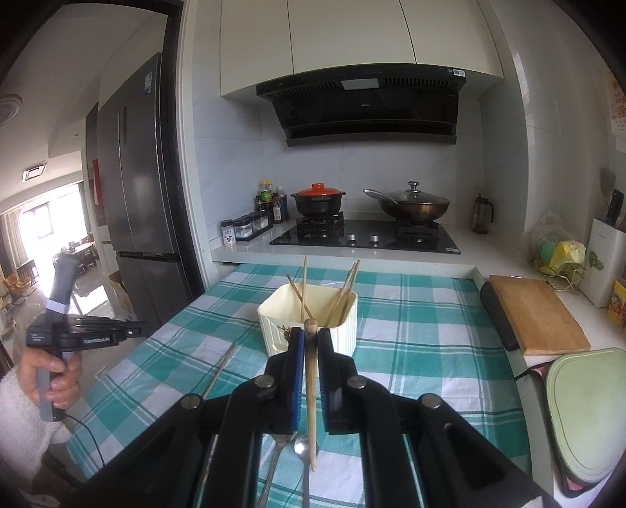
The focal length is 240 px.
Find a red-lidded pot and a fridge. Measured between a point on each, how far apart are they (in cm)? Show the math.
Red-lidded pot: pixel (316, 201), depth ≈ 100.2 cm
Fridge: pixel (137, 198), depth ≈ 97.7 cm
Offset in the image plane ≈ 92.3 cm
Depth offset = 100.2 - 97.7 = 2.5 cm
Straight-line distance = √(offset in the image plane² + depth offset²) = √(92.3² + 2.5²) = 92.3 cm
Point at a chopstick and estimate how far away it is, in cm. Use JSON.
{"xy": [307, 307], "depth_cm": 49.6}
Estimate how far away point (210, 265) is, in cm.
99.9
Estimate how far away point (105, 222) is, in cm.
176.7
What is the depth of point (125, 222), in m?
1.102
